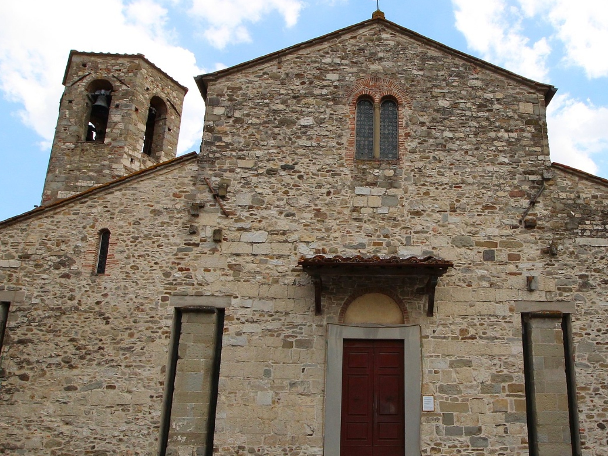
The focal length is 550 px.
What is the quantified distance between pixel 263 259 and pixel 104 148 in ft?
22.9

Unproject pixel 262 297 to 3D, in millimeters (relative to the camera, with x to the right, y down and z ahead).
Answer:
(-730, 1285, 10211)

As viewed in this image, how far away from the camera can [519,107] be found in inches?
435

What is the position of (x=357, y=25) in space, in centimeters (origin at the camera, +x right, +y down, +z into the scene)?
(120, -432, 1186)

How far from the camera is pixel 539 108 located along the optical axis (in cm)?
1101

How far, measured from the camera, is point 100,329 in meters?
10.3

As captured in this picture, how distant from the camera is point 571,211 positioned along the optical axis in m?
10.2

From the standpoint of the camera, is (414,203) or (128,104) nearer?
(414,203)

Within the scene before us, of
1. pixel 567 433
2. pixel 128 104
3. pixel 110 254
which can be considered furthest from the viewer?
pixel 128 104

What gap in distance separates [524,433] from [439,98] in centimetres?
675

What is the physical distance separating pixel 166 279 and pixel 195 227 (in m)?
1.10

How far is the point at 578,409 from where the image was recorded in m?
9.04

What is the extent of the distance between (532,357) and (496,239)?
2310 millimetres

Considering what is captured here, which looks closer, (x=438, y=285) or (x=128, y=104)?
(x=438, y=285)

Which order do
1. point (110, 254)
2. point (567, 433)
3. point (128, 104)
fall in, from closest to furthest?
point (567, 433)
point (110, 254)
point (128, 104)

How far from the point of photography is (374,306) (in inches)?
395

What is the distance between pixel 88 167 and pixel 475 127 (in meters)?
9.87

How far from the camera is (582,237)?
394 inches

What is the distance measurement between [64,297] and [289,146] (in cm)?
501

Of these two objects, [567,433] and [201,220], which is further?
[201,220]

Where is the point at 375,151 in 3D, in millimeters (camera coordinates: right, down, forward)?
(1472, -1544, 11001)

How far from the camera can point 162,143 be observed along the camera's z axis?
1651cm

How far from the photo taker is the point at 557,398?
9150mm
